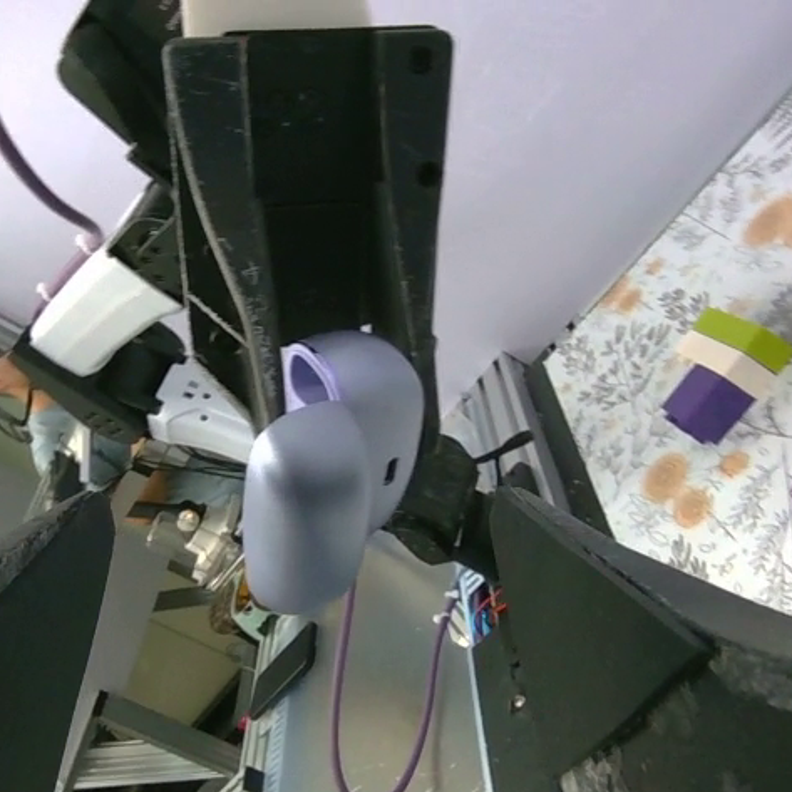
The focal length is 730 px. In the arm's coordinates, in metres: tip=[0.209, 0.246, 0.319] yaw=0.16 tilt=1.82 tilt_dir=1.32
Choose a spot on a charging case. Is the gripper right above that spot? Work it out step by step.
Charging case: pixel (335, 451)
Going straight down, the gripper lands at: (300, 499)
Gap right in the picture ≈ 0.013 m
Gap up in the picture ≈ 0.000 m
Picture right, in the arm's axes = (cos(yaw), sin(yaw)) = (cos(0.16), sin(0.16)) = (0.987, 0.159)
Picture up, in the arm's axes = (-sin(yaw), cos(yaw)) = (-0.159, 0.987)
Move = gap right × picture right + gap up × picture up = 0.013 × (0.987, 0.159) + 0.000 × (-0.159, 0.987) = (0.013, 0.002) m
Goal = tip + move = (0.209, 0.246) + (0.013, 0.002) = (0.222, 0.248) m
Distance to move = √(0.013² + 0.002²) = 0.013 m
Lined up (within 0.02 m)? 0.013 < 0.02, so yes
